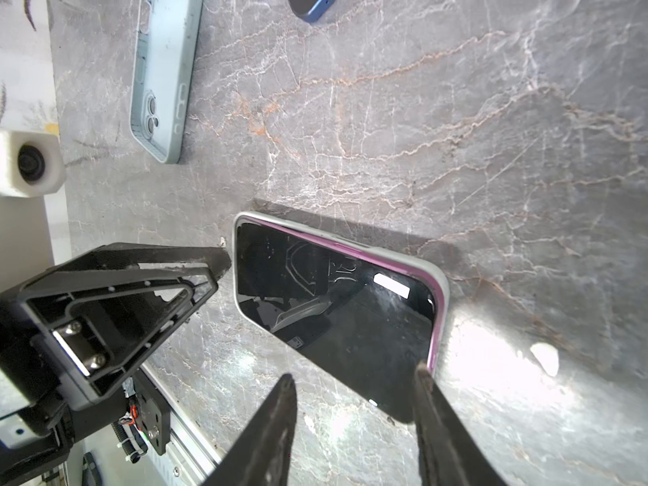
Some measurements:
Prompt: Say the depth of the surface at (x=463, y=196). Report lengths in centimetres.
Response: 11.3 centimetres

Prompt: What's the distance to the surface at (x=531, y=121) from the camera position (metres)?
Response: 0.094 metres

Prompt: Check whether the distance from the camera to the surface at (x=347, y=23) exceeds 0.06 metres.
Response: yep

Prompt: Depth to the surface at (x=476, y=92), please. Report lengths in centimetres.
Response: 10.4 centimetres

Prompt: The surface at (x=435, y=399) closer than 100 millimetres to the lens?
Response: yep

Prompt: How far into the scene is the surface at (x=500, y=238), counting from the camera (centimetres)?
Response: 10.6 centimetres

